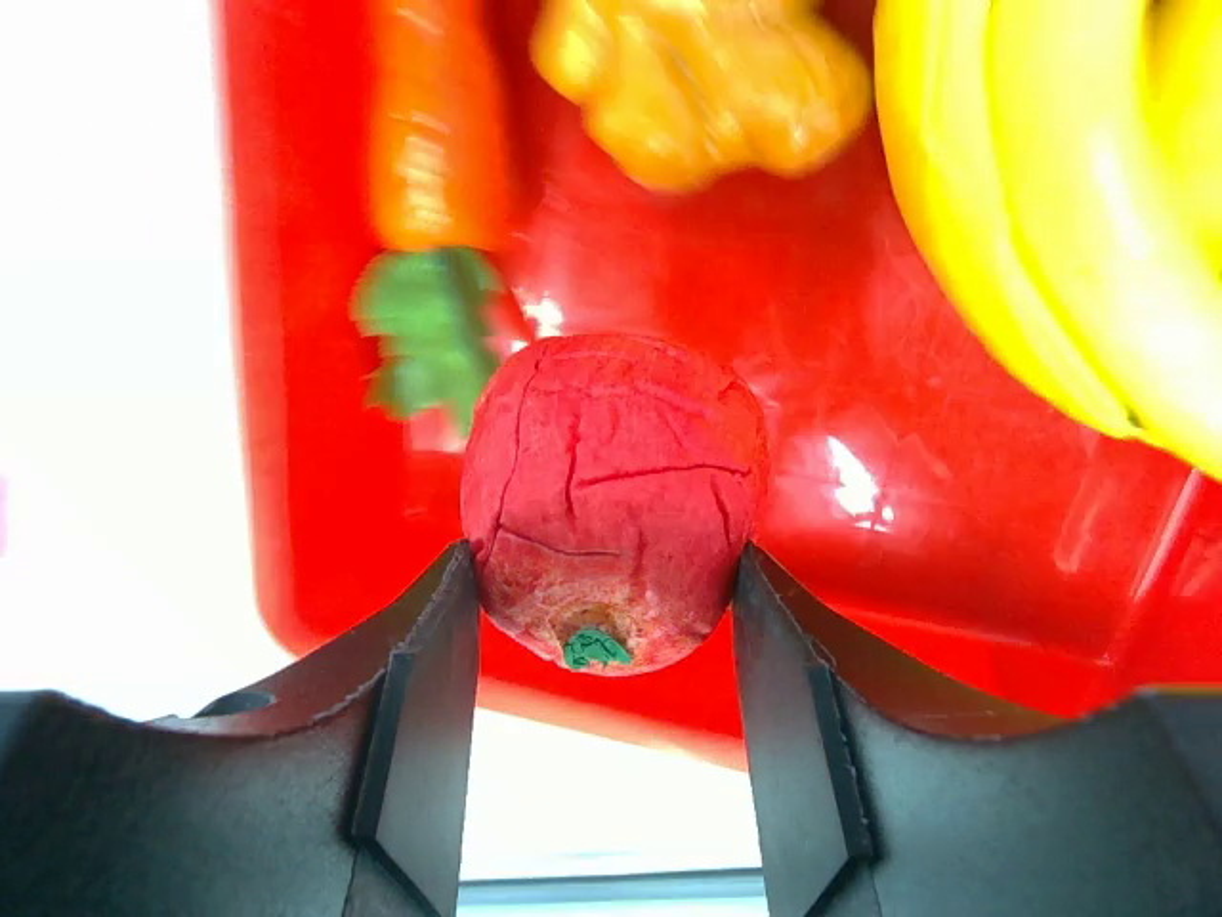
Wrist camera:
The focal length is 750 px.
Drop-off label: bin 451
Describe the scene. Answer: A gripper holds a round, wrinkled red object with a green spot above a glossy tray. Around it are a carrot with a green top, a lumpy orange item and some yellow bananas. The surface beyond the tray is white.
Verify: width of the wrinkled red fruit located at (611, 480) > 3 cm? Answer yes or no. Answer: Yes.
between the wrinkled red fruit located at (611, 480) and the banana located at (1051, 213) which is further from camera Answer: banana
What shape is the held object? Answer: It is roughly round, like a ball.
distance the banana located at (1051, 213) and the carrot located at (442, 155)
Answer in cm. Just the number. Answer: 14.6
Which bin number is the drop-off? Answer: Bin 451
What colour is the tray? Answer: Red
